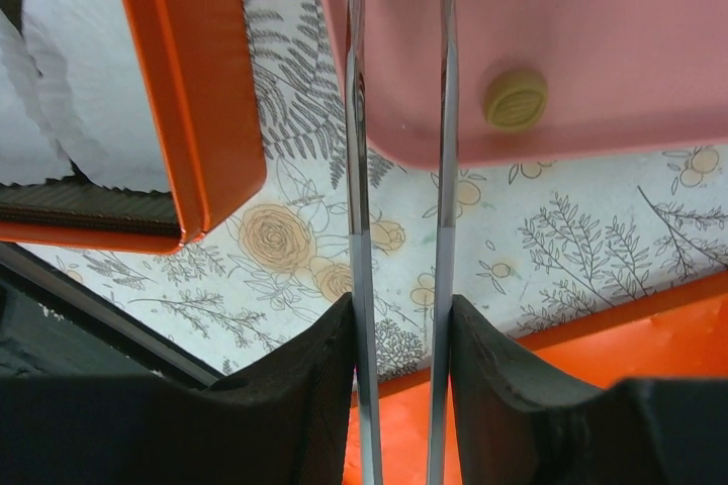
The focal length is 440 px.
### Which direction, left or right, aligns the end effector with the orange lid at pixel column 681, row 345?
a. right
b. left
a

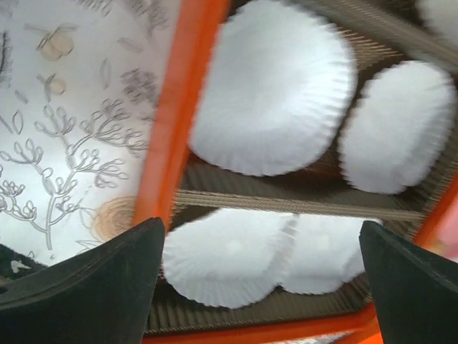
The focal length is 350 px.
### Which direction, left or right, aligns the end effector with the orange box at pixel column 182, row 99?
a. left
b. right
a

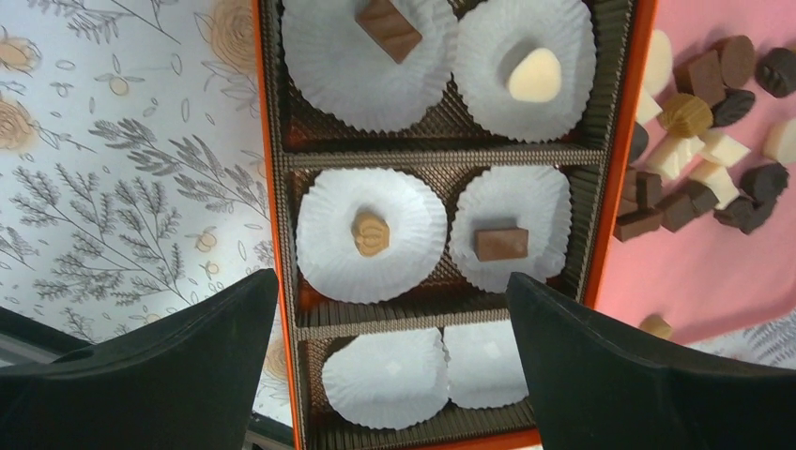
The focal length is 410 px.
### Which direction, left or right, aligns the end effector with the orange box at pixel column 271, row 141?
a. left
b. right
a

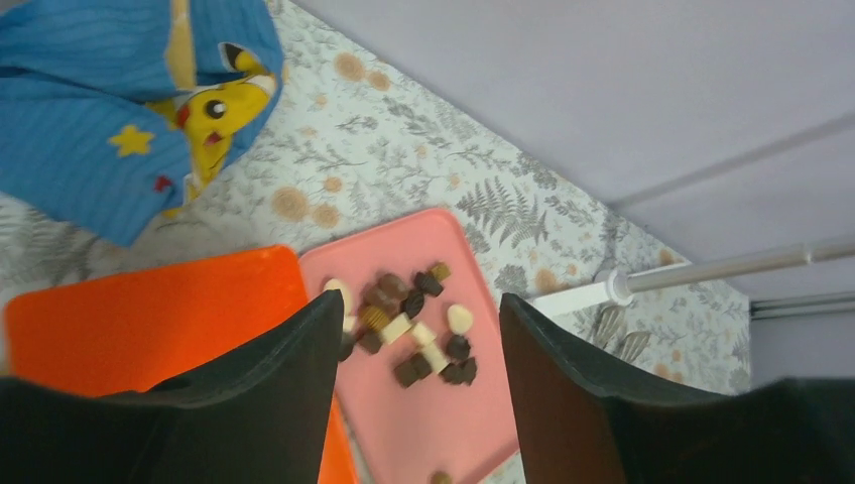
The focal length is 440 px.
### Which direction, left or right, aligns the end effector with the pink tray at pixel column 445, row 424?
a. right
b. left
a

